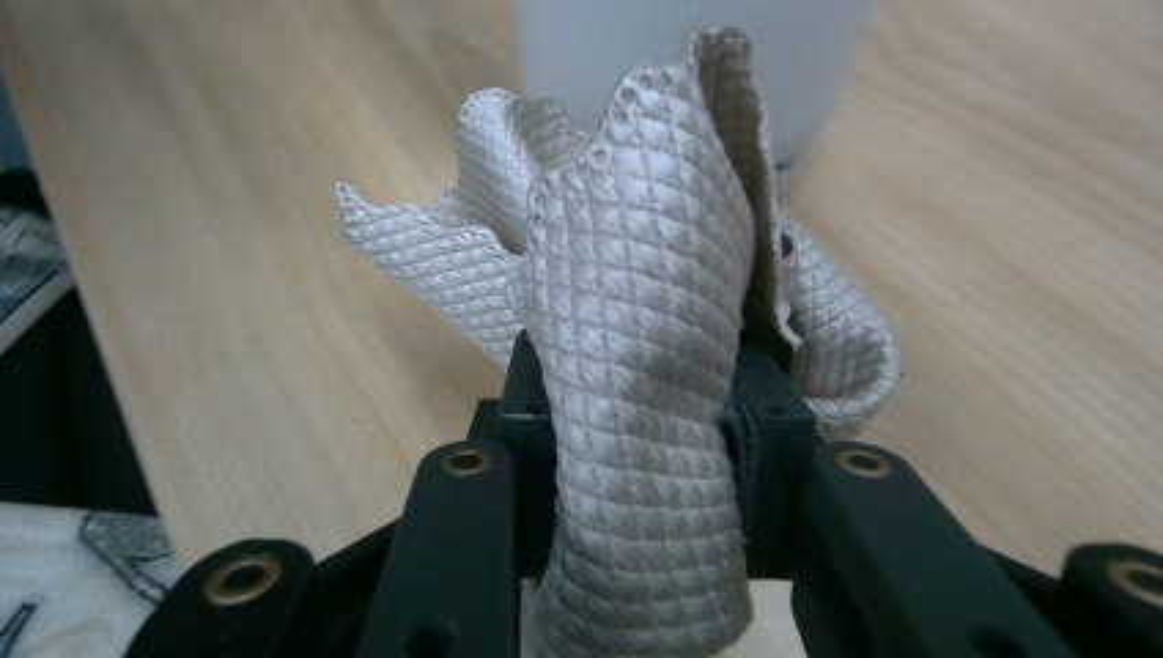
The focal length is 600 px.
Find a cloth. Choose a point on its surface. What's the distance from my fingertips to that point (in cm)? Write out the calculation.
Where the fingertips would meet: pixel (627, 374), depth ~ 11.2 cm
Cloth: pixel (607, 239), depth ~ 7.1 cm
Ahead = object depth - fingertip depth = 7.1 - 11.2 = -4.1 cm
Right of the fingertips ~ -0.6 cm
Down from the fingertips ~ -1.9 cm
Straight-line distance = sqrt(ahead**2 + right**2 + down**2) = sqrt((-4.1)**2 + (-0.6)**2 + (-1.9)**2) = 4.6 cm
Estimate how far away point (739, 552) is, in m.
0.076
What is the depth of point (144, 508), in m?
0.186
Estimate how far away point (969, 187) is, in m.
0.168
